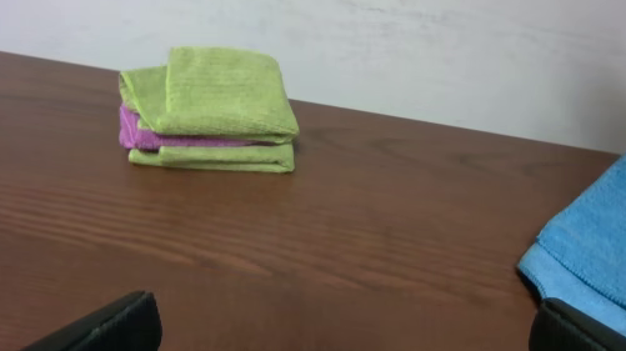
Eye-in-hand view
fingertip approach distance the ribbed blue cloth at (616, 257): 24.2 centimeters
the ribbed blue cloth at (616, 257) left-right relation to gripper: right
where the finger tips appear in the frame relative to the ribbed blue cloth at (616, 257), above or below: below
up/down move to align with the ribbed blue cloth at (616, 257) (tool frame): 17.3 centimeters down
